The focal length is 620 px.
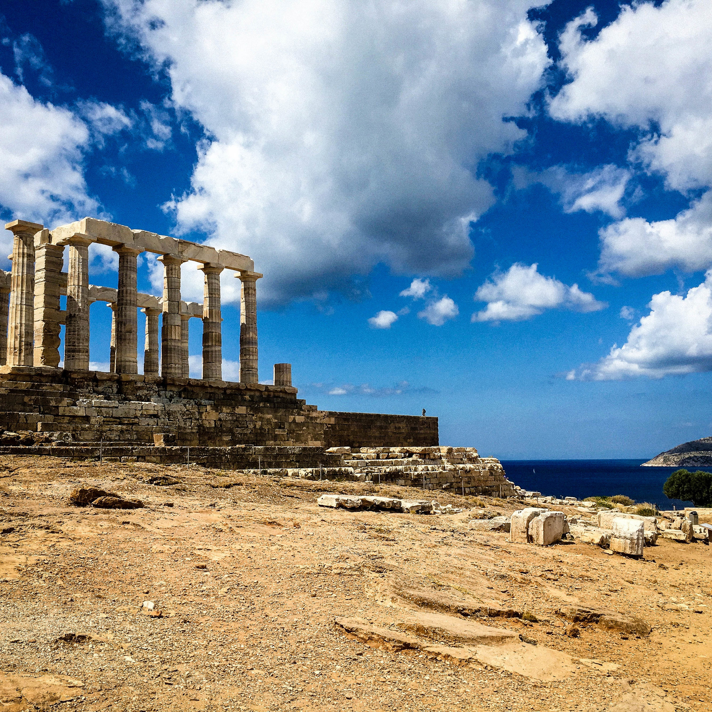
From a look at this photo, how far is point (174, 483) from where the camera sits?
12.4 m

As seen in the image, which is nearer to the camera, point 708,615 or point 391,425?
point 708,615

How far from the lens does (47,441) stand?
14.9 meters

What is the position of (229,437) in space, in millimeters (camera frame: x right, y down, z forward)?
(-4240, 2736, 20625)

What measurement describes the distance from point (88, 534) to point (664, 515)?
21.5m

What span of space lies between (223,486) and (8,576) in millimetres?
7038

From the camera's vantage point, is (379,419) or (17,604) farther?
(379,419)

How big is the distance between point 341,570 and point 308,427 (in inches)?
673

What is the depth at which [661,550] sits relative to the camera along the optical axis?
40.7 feet

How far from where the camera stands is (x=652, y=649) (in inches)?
274

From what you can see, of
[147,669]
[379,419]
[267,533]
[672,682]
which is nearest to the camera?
[147,669]

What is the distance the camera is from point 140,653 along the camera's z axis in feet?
16.3

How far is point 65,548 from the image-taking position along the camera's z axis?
7.09 metres

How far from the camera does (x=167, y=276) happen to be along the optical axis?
23.4m

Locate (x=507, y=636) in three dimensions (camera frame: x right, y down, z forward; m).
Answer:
(1.58, 2.92, 6.43)

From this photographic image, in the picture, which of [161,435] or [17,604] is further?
[161,435]

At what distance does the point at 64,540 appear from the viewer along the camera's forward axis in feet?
24.1

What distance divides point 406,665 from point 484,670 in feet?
2.47

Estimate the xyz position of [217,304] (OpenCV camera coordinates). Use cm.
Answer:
(-555, -206, 2470)

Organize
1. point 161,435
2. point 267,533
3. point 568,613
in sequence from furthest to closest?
1. point 161,435
2. point 267,533
3. point 568,613

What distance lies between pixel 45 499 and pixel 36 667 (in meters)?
5.50

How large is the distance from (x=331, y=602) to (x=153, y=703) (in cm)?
248

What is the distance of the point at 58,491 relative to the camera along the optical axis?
1009 cm
